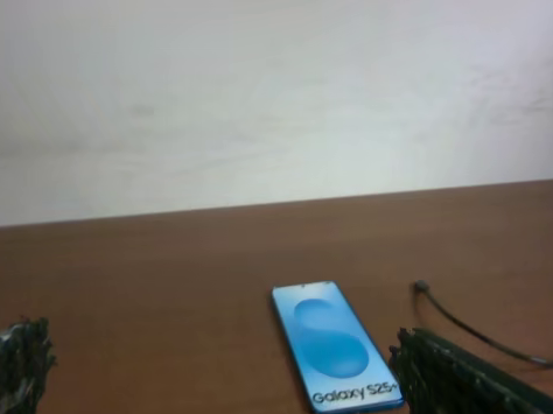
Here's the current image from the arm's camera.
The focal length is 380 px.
- the phone seen at [351, 386] forward offset from the fingertips along the approach axis: 5.5 inches
- the phone seen at [351, 386] vertical alignment error from the gripper's centerline, hand camera: Down by 7.4 inches
- left or right from the gripper to the phone seen at [351, 386]: Right
